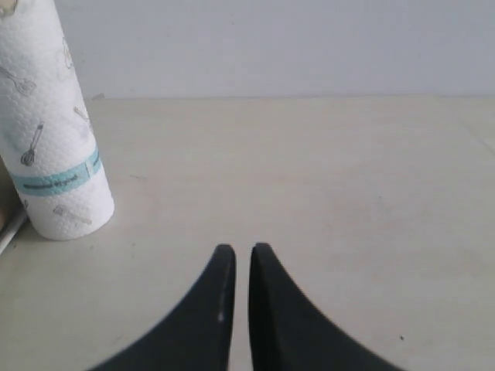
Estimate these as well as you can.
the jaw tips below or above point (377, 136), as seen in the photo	below
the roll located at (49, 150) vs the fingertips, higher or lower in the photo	higher
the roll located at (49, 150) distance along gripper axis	216 mm
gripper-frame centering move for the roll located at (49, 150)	left by 167 mm, down by 28 mm
